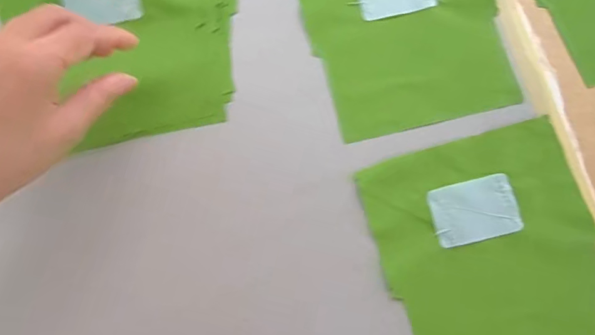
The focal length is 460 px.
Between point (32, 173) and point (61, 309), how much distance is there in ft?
0.358

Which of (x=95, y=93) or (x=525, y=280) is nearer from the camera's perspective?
(x=95, y=93)

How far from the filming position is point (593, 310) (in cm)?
31.9

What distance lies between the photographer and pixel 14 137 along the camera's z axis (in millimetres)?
258

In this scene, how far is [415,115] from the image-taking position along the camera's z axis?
1.139ft

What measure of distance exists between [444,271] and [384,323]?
2.17 inches

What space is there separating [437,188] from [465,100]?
0.072 m

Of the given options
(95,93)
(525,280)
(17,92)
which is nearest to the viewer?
(17,92)

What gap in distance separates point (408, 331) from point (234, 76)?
22.4 cm

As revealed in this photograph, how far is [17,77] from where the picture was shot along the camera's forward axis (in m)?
0.252

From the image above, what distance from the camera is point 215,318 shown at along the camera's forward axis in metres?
0.325

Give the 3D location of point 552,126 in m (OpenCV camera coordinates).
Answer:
(0.190, -0.031, 0.339)

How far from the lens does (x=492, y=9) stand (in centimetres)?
35.5

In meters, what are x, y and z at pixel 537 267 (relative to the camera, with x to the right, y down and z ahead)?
(0.170, 0.070, 0.331)

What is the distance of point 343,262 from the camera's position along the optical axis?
1.100 ft

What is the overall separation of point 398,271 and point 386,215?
40 mm

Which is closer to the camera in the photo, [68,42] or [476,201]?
[68,42]

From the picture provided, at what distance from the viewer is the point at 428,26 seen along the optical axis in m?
0.358

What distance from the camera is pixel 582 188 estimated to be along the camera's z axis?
0.334 meters

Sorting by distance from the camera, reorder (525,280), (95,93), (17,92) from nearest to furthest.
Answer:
(17,92) → (95,93) → (525,280)

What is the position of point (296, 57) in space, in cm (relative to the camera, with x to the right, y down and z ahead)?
(0.0, -8.7, 35.8)

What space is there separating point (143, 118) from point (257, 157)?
0.306 feet

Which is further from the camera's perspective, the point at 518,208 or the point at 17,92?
the point at 518,208
